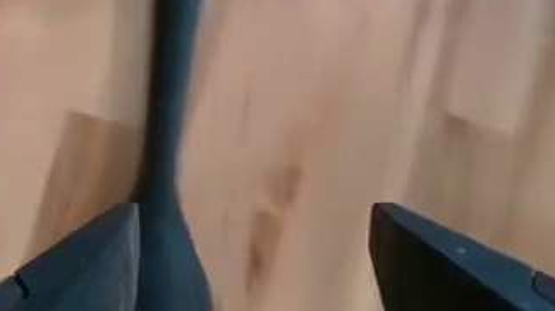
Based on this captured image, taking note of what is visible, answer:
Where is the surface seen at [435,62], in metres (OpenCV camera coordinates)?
(0.063, -0.038, 0.234)

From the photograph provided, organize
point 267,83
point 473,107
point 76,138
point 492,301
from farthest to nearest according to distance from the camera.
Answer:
point 473,107
point 267,83
point 76,138
point 492,301

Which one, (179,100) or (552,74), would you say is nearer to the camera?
(179,100)

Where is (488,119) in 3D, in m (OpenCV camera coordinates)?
(0.086, -0.015, 0.241)

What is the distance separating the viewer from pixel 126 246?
0.09 m

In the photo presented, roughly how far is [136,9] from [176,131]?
4.7 centimetres

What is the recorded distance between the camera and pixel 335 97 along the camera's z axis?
0.22 meters

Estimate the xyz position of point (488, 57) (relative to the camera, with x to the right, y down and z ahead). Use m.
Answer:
(0.087, -0.041, 0.242)

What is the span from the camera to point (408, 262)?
93mm

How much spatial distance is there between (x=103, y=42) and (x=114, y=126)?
3.0cm

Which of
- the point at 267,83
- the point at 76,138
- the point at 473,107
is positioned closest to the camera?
the point at 76,138

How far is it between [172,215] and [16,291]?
13.0cm

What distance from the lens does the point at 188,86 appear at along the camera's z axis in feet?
0.66

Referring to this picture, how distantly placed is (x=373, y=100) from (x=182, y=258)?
9.6 cm

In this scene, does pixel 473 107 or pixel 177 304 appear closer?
pixel 177 304

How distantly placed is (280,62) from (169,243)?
0.08 meters

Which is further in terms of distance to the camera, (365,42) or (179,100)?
(365,42)

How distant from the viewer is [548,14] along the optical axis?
0.829 feet

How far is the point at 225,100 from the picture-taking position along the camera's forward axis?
0.21 meters

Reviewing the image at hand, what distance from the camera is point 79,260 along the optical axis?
3.01 inches

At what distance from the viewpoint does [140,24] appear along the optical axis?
196 mm

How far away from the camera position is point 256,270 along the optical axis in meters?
0.21

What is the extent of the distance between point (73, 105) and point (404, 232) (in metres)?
0.14
